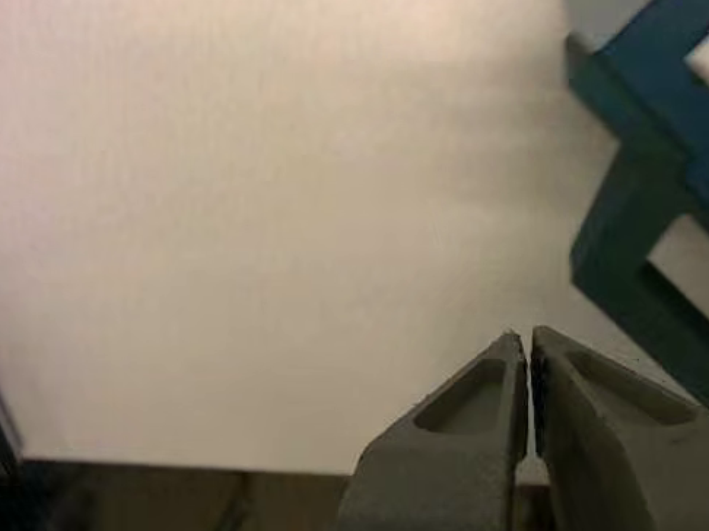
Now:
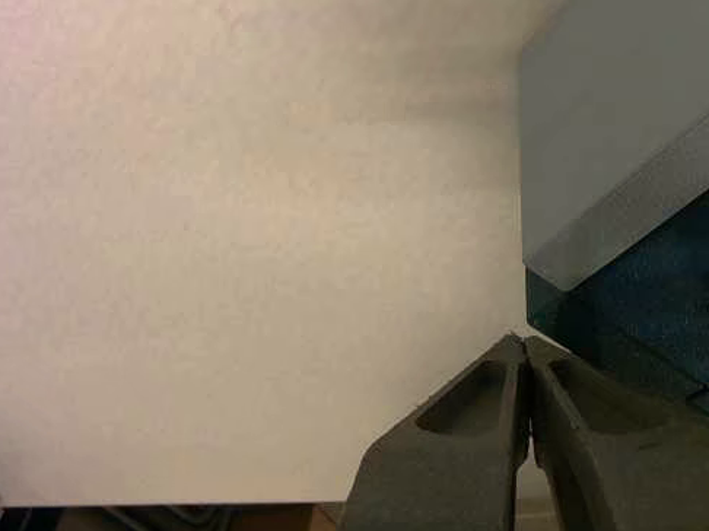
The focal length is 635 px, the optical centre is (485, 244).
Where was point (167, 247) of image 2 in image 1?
[278, 139]
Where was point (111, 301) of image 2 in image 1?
[214, 194]
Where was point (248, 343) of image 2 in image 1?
[319, 252]
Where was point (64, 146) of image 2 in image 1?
[227, 33]
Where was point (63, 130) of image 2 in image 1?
[231, 18]
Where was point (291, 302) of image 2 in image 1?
[367, 207]
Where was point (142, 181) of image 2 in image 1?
[277, 71]
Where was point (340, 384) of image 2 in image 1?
[390, 309]
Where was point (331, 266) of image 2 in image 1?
[410, 169]
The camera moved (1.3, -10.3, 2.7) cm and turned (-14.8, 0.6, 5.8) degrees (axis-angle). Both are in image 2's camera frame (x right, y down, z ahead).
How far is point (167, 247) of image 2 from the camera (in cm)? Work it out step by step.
Same point in image 1: (278, 139)
Lens distortion: small
Corrected for the turn = (278, 139) rotated by (14.8, -0.6, -5.8) degrees = (235, -17)
Disparity in y = -17 - 247 = -264 px
Pixels from centre = -17 - 244 = -261 px
Depth = (focal length · move down - pixels from centre · move ahead) / disparity = (635 · (-10.3) - (-261) · 2.7) / (-264) = (-6540.5 - (-704.7)) / (-264) = -5835.8 / (-264) = 22.1 cm
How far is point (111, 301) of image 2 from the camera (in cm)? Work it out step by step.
Same point in image 1: (214, 194)
Lens distortion: small
Corrected for the turn = (214, 194) rotated by (14.8, -0.6, -5.8) degrees = (180, 52)
Disparity in y = 52 - 301 = -249 px
Pixels from centre = 52 - 244 = -192 px
Depth = (focal length · move down - pixels from centre · move ahead) / disparity = (635 · (-10.3) - (-192) · 2.7) / (-249) = (-6540.5 - (-518.4)) / (-249) = -6022.1 / (-249) = 24.2 cm
